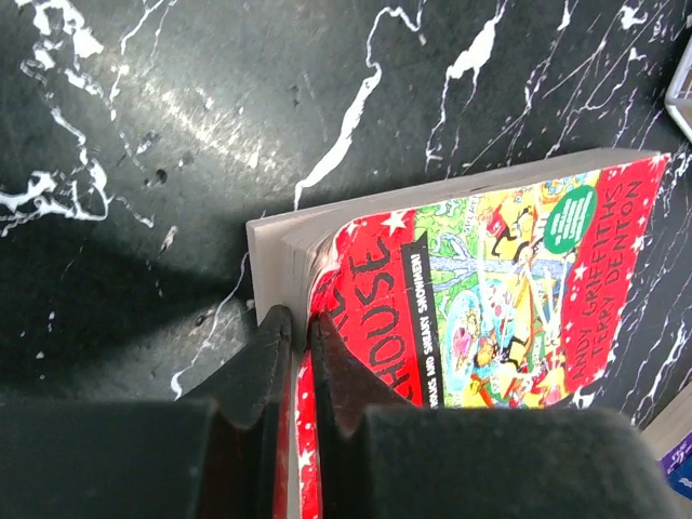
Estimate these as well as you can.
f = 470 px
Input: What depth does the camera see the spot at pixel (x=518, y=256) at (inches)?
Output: 7.4 in.
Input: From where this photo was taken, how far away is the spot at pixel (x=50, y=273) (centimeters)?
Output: 12.2 cm.
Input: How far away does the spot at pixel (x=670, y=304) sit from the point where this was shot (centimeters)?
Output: 34.9 cm.
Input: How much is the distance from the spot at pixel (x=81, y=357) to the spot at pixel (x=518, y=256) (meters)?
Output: 0.158 m.
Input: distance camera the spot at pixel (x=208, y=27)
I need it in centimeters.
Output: 12.8 cm.
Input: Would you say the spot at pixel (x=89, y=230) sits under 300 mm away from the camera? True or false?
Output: True.
